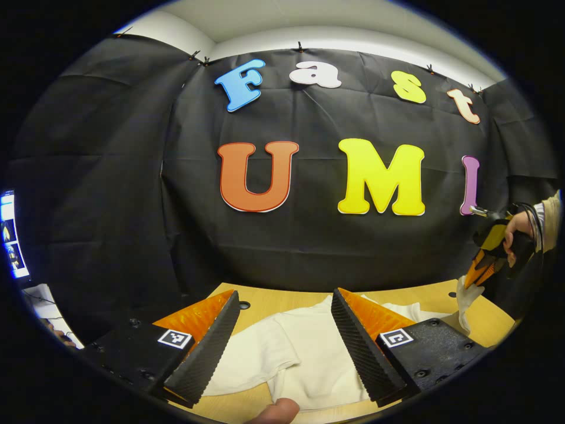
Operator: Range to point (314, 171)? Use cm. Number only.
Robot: 60.9
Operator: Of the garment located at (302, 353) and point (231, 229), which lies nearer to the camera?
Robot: garment located at (302, 353)
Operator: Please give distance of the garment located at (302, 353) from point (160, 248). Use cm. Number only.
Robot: 69.9
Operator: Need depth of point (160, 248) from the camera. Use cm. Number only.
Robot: 67.2
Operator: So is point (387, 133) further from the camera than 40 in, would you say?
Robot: no
